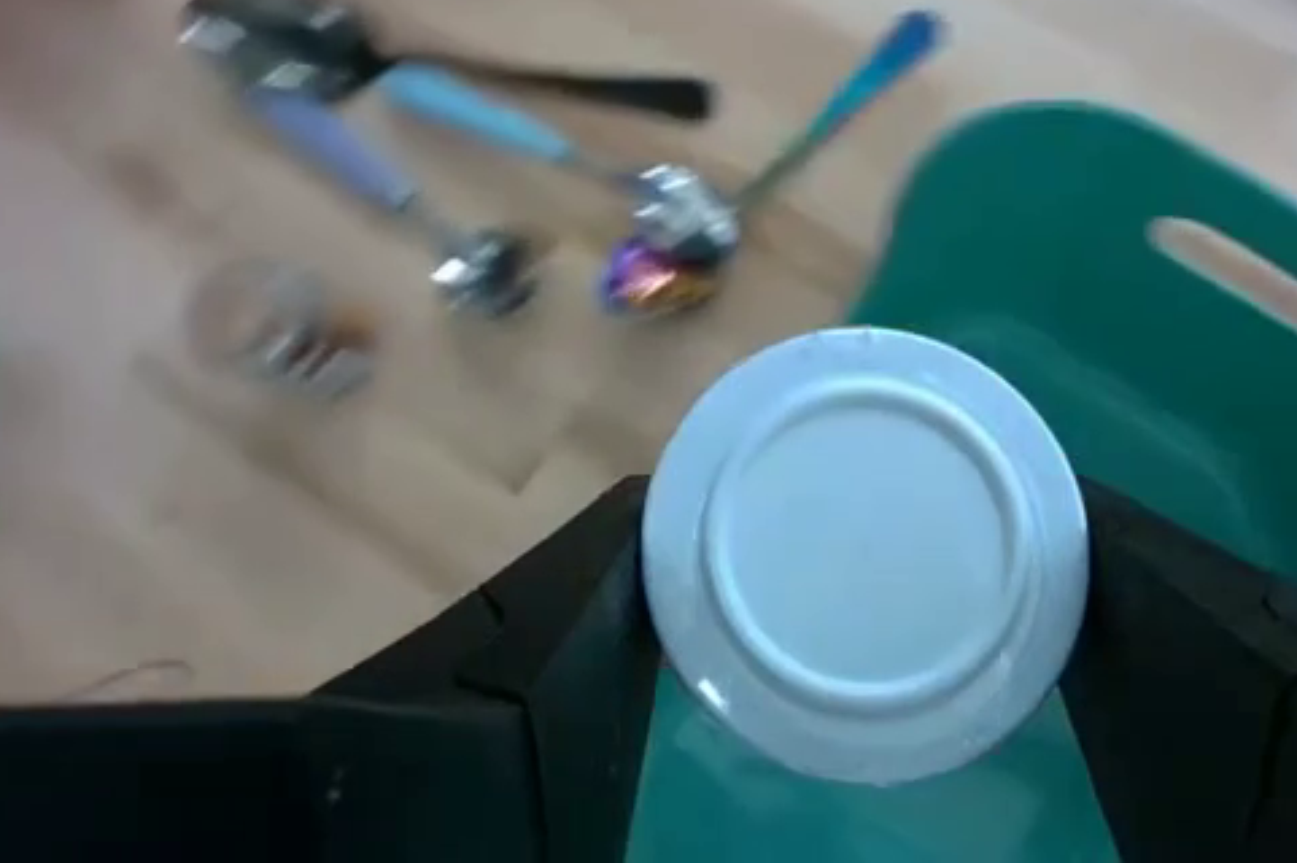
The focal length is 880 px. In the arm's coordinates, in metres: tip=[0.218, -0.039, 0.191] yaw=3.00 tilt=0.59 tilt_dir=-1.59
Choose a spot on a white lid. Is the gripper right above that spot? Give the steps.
White lid: pixel (866, 564)
Spot straight below the gripper: (866, 522)
Error right in the picture ≈ 0.000 m
Error up in the picture ≈ -0.006 m
Picture right, in the arm's axes = (cos(yaw), sin(yaw)) = (cos(3.00), sin(3.00)) = (-0.990, 0.141)
Picture up, in the arm's axes = (-sin(yaw), cos(yaw)) = (-0.141, -0.990)
Move = error right · picture right + error up · picture up = 0.000 · (-0.990, 0.141) + (-0.006) · (-0.141, -0.990) = (0.001, 0.006) m
Goal = tip + move = (0.218, -0.039) + (0.001, 0.006) = (0.219, -0.033) m
Distance to move = √(0.001² + 0.006²) = 0.006 m
Lined up (within 0.02 m)? 0.006 < 0.02, so yes
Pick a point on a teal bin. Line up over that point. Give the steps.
Teal bin: pixel (1284, 389)
Spot straight below the gripper: (866, 522)
Error right in the picture ≈ 0.130 m
Error up in the picture ≈ 0.048 m
Picture right, in the arm's axes = (cos(yaw), sin(yaw)) = (cos(3.00), sin(3.00)) = (-0.990, 0.141)
Picture up, in the arm's axes = (-sin(yaw), cos(yaw)) = (-0.141, -0.990)
Move = error right · picture right + error up · picture up = 0.130 · (-0.990, 0.141) + 0.048 · (-0.141, -0.990) = (-0.135, -0.029) m
Goal = tip + move = (0.218, -0.039) + (-0.135, -0.029) = (0.083, -0.068) m
Distance to move = √((-0.135)² + (-0.029)²) = 0.138 m
Lined up already (within 0.02 m)? 0.138 ≥ 0.02, so no
